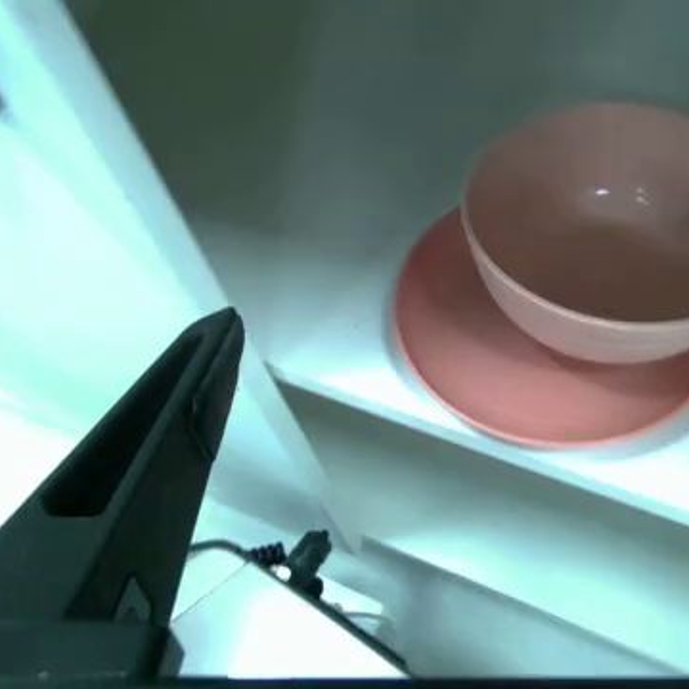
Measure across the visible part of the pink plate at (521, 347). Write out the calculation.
Physical size ≈ 14.2 cm
Edge pixels: (398, 284), (662, 420)
Size in pixels = √((662 − 398)² + (420 − 284)²) = 297 px
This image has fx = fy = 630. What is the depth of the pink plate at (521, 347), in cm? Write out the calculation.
Distance = focal length × physical size ÷ size in pixels = 630 × 14.2 ÷ 297 = 30.1 cm
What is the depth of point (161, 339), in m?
0.328
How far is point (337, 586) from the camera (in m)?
0.636
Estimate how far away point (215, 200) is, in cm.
42.2
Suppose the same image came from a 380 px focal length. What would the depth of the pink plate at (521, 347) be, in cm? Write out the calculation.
Distance = focal length × physical size ÷ size in pixels = 380 × 14.2 ÷ 297 = 18.2 cm
